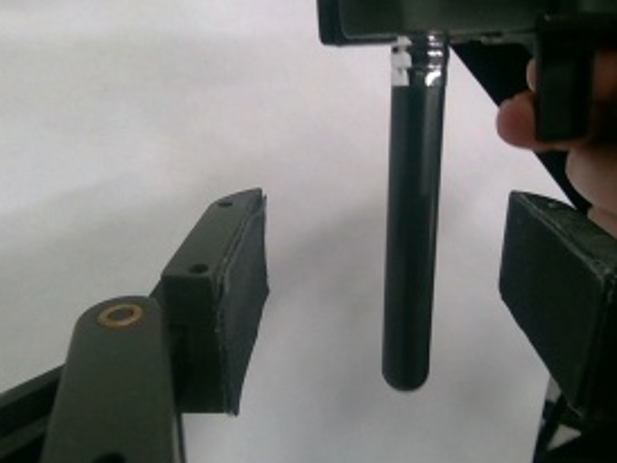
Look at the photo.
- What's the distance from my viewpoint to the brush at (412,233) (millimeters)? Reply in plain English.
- From where the picture was taken, the brush at (412,233) is about 110 mm away.
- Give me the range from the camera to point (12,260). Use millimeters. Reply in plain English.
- Point (12,260) sits 130 mm from the camera.
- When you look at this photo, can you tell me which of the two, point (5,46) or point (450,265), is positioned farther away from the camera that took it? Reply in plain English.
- Measured from the camera, the farther of point (5,46) and point (450,265) is point (450,265).
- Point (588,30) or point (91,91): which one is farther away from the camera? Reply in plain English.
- Depth comparison of point (588,30) and point (91,91): the farther is point (91,91).
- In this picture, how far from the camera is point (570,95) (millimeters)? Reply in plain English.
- The distance between the lens and point (570,95) is 139 mm.
